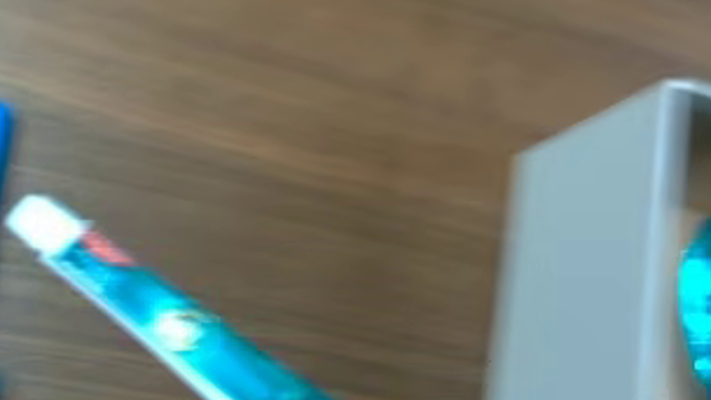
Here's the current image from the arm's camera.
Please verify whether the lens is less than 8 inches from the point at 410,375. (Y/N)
N
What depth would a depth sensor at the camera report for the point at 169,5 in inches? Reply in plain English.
Roughly 12.9 inches.
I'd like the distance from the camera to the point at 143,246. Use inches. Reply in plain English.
About 11.9 inches from the camera.
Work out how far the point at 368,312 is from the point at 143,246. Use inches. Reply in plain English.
I'd say 3.9 inches.
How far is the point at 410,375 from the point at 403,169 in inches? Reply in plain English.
Close to 3.5 inches.
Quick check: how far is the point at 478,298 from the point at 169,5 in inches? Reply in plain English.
I'd say 7.4 inches.
